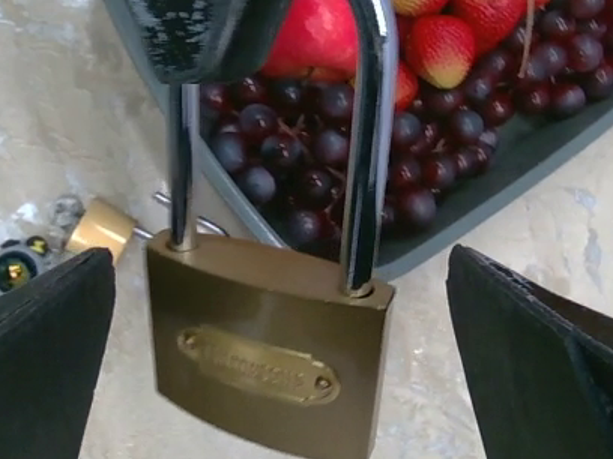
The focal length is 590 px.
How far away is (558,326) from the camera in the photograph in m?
0.095

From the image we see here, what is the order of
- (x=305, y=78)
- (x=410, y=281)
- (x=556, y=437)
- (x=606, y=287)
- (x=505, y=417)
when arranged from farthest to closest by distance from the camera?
1. (x=606, y=287)
2. (x=410, y=281)
3. (x=305, y=78)
4. (x=505, y=417)
5. (x=556, y=437)

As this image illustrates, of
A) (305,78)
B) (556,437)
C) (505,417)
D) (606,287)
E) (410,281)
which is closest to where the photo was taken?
(556,437)

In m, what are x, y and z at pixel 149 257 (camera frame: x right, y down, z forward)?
(-0.034, 0.006, 0.128)

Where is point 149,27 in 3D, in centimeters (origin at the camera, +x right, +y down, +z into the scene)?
(-2.8, -3.6, 10.2)

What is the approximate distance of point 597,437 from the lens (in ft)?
0.266

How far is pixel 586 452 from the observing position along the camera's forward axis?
8.4 cm

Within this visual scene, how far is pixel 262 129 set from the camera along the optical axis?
29.2 centimetres

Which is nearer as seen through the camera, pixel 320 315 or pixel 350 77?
pixel 320 315

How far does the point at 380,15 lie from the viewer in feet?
0.307

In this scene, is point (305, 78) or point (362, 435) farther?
point (305, 78)

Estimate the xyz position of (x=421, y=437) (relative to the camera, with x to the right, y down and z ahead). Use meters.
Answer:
(0.068, 0.122, 0.360)

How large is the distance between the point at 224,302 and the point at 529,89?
0.925ft

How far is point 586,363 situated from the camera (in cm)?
8.4

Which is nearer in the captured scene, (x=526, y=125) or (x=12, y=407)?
(x=12, y=407)

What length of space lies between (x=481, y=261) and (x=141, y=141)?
233 mm

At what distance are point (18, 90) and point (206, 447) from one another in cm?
21.4

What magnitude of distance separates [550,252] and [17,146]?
33.0cm

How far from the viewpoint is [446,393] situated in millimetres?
367

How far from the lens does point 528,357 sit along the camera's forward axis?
103mm

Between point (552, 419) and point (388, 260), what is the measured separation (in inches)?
7.88

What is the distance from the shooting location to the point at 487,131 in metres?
0.357

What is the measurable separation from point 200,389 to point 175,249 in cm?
3.3
